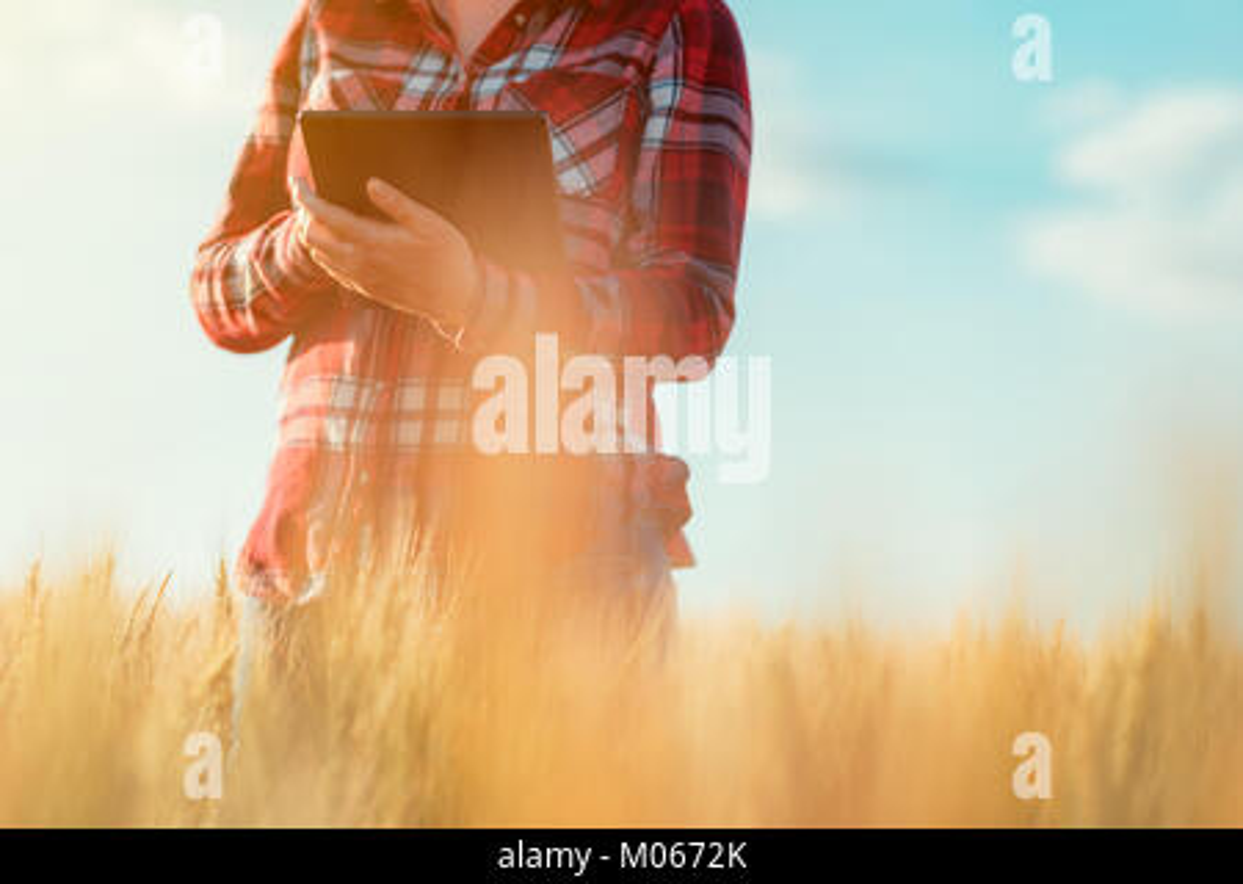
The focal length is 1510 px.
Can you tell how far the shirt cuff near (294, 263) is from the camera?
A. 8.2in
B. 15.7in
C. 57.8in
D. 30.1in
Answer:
C. 57.8in
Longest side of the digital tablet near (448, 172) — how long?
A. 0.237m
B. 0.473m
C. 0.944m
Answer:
A. 0.237m
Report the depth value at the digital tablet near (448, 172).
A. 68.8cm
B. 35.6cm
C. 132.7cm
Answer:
C. 132.7cm
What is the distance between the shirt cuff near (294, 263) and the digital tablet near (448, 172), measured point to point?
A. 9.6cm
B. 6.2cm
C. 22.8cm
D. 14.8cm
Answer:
C. 22.8cm
